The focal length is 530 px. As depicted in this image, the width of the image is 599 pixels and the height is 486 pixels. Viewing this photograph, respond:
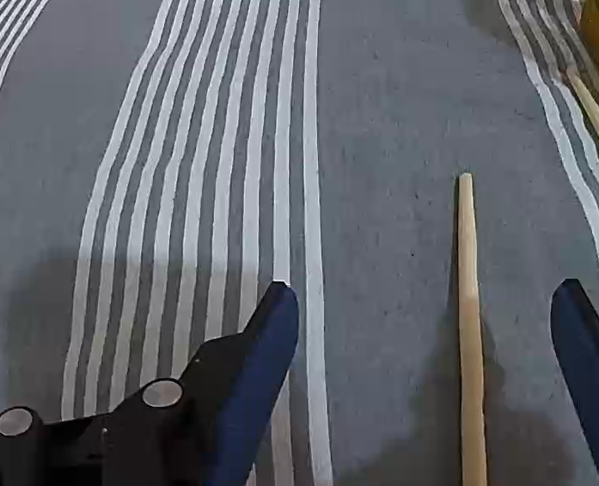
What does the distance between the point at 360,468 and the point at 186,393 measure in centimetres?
6.7

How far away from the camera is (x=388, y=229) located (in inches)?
6.64

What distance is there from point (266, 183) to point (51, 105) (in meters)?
0.12

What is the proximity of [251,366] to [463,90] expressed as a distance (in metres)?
0.15

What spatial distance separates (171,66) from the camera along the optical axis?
0.23 m

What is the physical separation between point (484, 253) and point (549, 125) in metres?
0.07

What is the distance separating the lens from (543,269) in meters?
0.15

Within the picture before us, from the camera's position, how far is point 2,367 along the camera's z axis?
6.30 inches

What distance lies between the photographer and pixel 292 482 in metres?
0.13

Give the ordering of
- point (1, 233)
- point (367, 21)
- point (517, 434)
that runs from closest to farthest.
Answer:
point (517, 434) → point (1, 233) → point (367, 21)

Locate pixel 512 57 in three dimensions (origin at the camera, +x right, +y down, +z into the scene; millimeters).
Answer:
(90, -79, 204)

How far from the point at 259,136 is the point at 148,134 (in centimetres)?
4.7

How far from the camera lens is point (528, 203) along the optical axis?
0.17 metres

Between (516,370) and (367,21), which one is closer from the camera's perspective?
(516,370)

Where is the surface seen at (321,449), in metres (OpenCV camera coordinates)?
(0.004, 0.056, 0.136)

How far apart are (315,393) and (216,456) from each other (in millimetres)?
72

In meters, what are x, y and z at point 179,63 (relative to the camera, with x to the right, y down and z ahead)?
(-0.057, -0.078, 0.227)

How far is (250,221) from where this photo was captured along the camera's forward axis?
0.18 m

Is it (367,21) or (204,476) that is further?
(367,21)

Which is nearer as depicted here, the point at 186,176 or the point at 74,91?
the point at 186,176

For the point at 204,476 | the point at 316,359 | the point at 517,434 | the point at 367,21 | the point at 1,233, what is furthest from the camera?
the point at 367,21

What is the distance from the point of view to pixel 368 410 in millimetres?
139

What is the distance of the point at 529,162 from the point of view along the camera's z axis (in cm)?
17.4
